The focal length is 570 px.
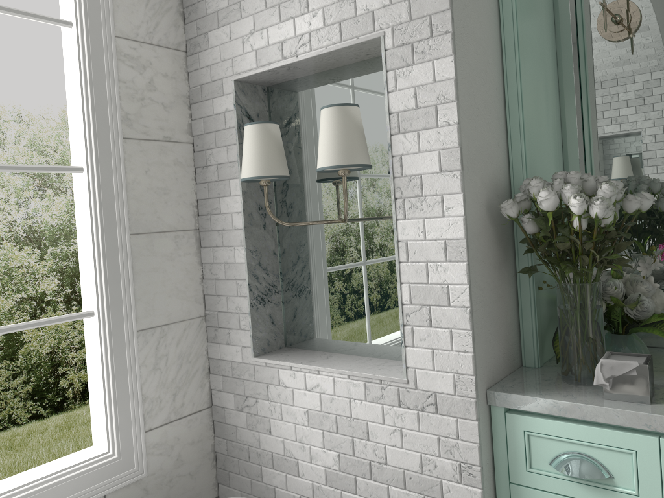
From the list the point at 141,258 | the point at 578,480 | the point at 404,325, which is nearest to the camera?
the point at 578,480

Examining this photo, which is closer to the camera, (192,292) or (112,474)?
(112,474)

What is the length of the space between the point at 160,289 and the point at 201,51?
3.22 feet

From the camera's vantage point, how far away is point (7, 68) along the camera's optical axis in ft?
22.0

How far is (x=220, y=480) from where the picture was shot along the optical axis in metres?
2.42

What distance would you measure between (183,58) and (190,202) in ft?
1.98

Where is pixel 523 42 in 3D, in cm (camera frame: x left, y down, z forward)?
(-65, -62, 195)

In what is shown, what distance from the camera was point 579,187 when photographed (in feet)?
5.40

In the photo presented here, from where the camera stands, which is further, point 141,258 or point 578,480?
point 141,258

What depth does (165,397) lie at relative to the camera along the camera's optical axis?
7.40ft

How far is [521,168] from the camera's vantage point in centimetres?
192

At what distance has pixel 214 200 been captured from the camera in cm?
235

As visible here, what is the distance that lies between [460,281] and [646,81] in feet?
3.54

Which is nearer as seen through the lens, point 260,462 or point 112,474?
point 112,474

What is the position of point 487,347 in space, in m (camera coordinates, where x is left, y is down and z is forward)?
(-0.47, 0.38, 1.75)

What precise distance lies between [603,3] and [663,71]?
34 cm

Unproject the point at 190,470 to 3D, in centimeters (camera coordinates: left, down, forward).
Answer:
(57, 100, 234)

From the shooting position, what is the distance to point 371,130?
2.07m

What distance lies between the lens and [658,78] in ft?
6.69

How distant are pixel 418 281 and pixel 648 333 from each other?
37.9 inches

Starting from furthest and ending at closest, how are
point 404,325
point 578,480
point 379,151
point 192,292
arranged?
1. point 192,292
2. point 379,151
3. point 404,325
4. point 578,480

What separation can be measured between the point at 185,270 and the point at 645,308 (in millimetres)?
1679

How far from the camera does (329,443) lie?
2.04 metres
